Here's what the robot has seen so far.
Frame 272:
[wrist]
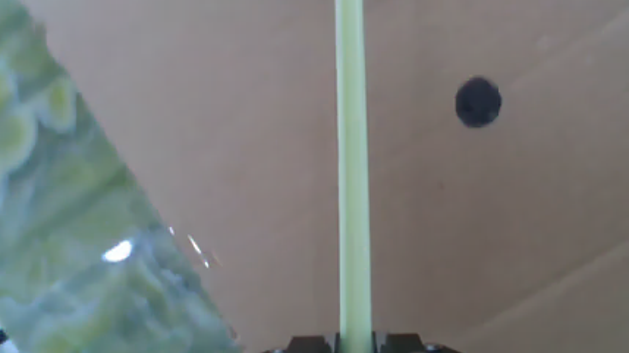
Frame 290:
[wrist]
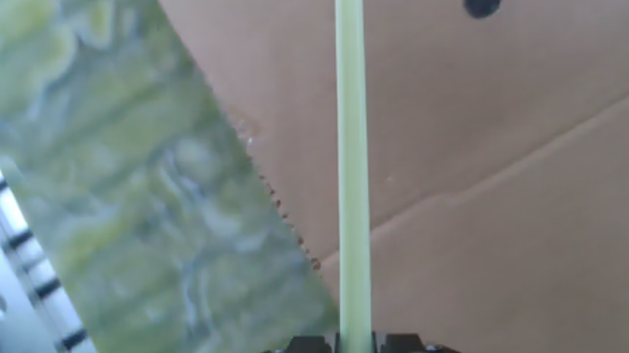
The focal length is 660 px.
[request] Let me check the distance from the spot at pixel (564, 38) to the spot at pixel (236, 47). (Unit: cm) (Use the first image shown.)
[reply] 19.4
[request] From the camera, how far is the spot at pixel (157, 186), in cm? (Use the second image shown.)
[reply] 47.3
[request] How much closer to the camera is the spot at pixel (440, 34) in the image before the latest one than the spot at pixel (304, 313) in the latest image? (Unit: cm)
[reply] 7.0
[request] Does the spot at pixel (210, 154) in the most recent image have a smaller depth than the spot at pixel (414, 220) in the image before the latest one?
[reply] no
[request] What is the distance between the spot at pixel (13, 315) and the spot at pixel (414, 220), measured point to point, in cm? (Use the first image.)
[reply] 26.4
